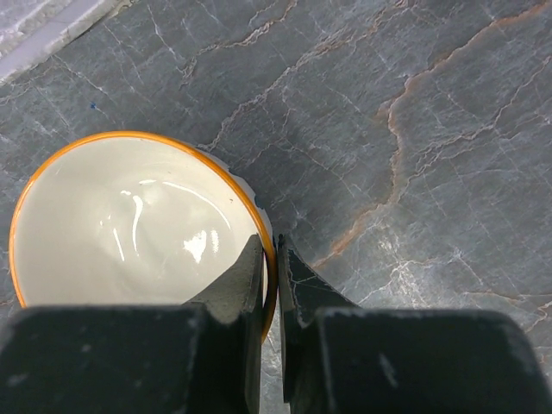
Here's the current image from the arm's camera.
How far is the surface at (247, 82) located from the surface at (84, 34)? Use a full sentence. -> From the surface at (247, 82) to the surface at (84, 34) it is 3.6 inches.
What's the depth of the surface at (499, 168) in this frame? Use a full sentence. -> The distance from the camera to the surface at (499, 168) is 6.1 inches.
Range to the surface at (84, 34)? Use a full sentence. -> Looking through the camera, the surface at (84, 34) is about 6.9 inches away.
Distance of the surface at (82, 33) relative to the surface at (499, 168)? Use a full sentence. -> The surface at (499, 168) and the surface at (82, 33) are 8.6 inches apart.
